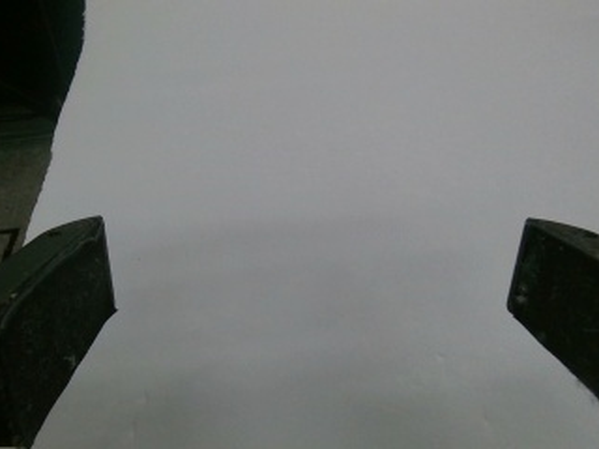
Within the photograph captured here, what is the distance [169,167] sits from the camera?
0.17 m

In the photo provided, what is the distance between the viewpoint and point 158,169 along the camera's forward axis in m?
0.17

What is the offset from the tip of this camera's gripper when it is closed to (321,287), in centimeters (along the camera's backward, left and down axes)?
(-2.8, -0.7, 1.4)

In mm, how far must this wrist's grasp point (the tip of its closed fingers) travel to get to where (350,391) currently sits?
44

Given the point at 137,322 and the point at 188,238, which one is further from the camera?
the point at 188,238

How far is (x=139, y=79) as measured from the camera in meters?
0.21

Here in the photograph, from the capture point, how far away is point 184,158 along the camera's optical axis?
6.99 inches

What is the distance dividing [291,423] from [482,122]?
168 millimetres

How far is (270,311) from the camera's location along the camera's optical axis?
13.5 centimetres

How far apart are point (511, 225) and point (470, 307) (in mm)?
44

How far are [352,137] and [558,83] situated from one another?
0.417 ft

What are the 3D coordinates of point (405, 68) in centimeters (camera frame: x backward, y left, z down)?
(-23.6, -6.0, -8.9)

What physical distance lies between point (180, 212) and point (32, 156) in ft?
3.86

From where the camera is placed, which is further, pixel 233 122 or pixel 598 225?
pixel 233 122

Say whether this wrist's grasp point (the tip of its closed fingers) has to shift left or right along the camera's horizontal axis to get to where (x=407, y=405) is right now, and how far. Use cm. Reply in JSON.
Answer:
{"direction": "right", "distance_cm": 3.0}

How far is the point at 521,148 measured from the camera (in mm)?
194

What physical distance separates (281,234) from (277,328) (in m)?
0.04

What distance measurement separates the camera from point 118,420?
4.35 inches

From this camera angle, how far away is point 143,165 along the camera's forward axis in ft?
0.57

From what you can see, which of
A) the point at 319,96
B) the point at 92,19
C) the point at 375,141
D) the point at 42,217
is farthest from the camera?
the point at 92,19

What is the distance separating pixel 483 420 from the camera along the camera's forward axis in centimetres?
11.7

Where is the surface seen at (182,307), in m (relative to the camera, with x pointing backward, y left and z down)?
(-0.133, 0.039, 0.028)

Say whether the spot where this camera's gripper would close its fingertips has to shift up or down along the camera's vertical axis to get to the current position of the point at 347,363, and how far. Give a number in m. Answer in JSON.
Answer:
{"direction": "down", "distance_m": 0.035}

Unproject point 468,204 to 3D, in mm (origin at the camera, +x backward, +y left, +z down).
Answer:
(-170, -68, -8)

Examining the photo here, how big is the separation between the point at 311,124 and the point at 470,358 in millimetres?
123

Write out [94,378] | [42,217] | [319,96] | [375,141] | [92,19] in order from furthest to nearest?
[92,19], [319,96], [375,141], [42,217], [94,378]
